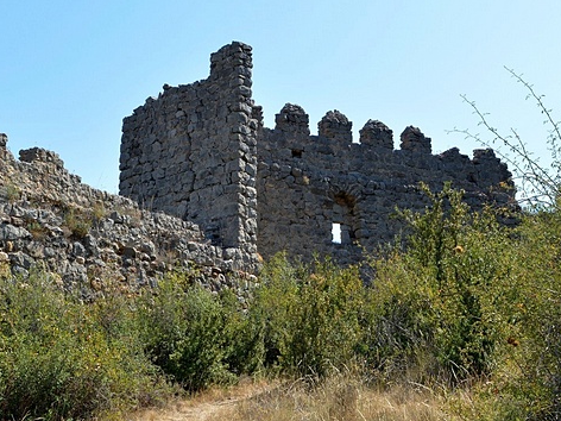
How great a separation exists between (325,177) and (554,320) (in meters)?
12.5

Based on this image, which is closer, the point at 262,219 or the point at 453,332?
the point at 453,332

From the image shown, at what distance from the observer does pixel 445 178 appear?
19258 mm

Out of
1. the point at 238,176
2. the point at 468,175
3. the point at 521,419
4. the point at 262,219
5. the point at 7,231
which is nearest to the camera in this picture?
the point at 521,419

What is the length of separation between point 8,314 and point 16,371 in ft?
3.46

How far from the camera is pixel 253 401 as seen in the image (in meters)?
7.48

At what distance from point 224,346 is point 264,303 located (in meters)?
1.23

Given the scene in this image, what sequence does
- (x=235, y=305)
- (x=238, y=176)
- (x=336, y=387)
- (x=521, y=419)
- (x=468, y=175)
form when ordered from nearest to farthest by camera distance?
(x=521, y=419), (x=336, y=387), (x=235, y=305), (x=238, y=176), (x=468, y=175)

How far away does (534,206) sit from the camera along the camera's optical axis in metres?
6.00

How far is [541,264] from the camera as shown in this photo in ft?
16.2

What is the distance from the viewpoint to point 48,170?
1156cm

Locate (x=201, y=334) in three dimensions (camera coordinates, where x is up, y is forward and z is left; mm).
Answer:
(-1448, 8898, 927)

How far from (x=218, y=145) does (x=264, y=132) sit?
3.24 m

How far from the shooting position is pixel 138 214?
36.6 feet

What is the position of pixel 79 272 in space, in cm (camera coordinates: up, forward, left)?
(-79, 944, 253)

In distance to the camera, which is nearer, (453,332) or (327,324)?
(453,332)

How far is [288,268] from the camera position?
12.2 metres

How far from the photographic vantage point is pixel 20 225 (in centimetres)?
884

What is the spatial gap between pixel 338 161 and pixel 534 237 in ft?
38.6

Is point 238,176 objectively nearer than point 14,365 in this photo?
No

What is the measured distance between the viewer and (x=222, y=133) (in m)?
13.4

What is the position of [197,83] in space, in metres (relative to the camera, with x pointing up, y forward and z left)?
(2.38, 14.12, 1.56)

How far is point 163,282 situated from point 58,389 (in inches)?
139
